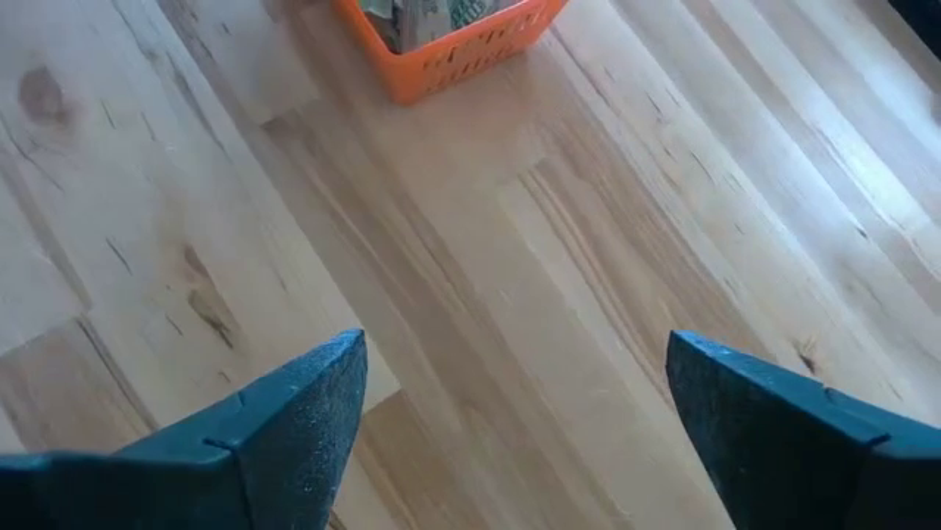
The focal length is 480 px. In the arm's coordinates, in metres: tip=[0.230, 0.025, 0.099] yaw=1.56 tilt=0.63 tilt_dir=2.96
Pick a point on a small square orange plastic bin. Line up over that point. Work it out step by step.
Small square orange plastic bin: at (422, 71)
Spot straight below the gripper: (469, 371)
Offset right in the picture ≈ -0.026 m
Offset up in the picture ≈ 0.131 m
Picture right, in the arm's axes = (cos(yaw), sin(yaw)) = (cos(1.56), sin(1.56)) = (0.011, 1.000)
Picture up, in the arm's axes = (-sin(yaw), cos(yaw)) = (-1.000, 0.011)
Move = offset right * picture right + offset up * picture up = -0.026 * (0.011, 1.000) + 0.131 * (-1.000, 0.011) = (-0.131, -0.025) m
New position = tip + move = (0.230, 0.025) + (-0.131, -0.025) = (0.099, 0.000) m
Length of the move = sqrt((-0.131)^2 + (-0.025)^2) = 0.133 m
Lined up to begin with (within 0.02 m)? 0.133 >= 0.02, so no
